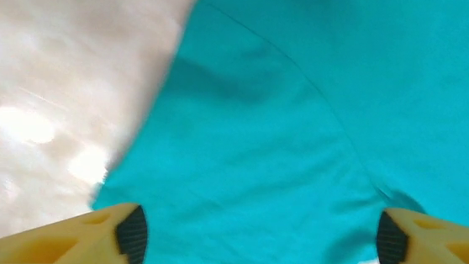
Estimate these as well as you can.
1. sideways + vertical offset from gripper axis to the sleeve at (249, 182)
left 0.7 cm, down 4.6 cm
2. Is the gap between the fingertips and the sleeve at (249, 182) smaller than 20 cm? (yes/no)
yes
